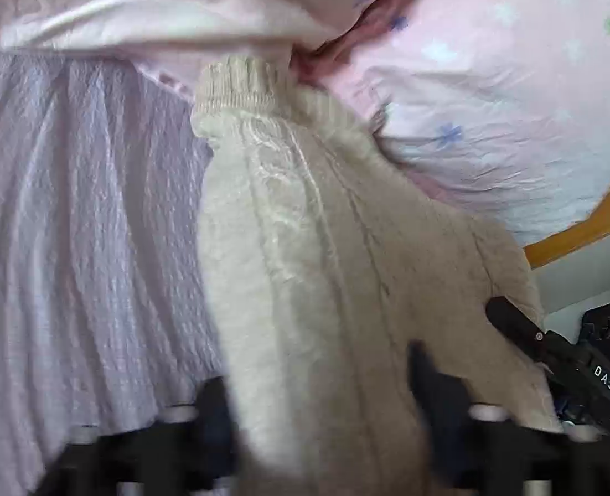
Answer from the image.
Which is closer: point <179, 437>, point <156, 5>?
Point <179, 437>

How far do you reckon point <75, 70> is from point <469, 417>? Answer in metres.
0.185 meters

What depth would a depth sensor at the camera report for point <75, 70>? Answer in metres.
0.103 meters

Point <231, 27> or point <469, 417>: which one is farther away from the camera?
Point <231, 27>

Tell me: point <213, 447> or point <459, 296>, which is nearer the camera?
Point <213, 447>

Estimate how far point <179, 437> lies from point <459, 296> in the physical scene. Answer in metres.
0.151 meters

how far apart point <213, 447> and point <231, 27>
Answer in metres.
0.161 meters

